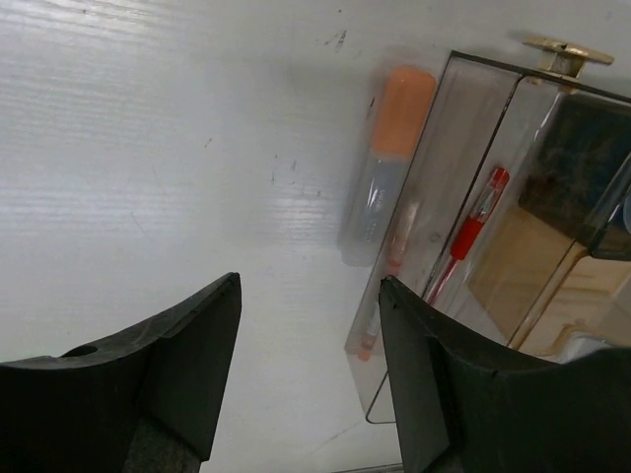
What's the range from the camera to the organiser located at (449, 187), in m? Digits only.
0.242
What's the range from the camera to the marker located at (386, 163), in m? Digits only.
0.221
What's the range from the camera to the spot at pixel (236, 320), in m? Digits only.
0.141
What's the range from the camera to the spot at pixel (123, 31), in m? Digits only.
0.164
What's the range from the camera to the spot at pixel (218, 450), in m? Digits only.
0.337
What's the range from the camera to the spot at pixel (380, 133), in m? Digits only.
0.204
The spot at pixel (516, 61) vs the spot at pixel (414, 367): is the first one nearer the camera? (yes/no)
No.
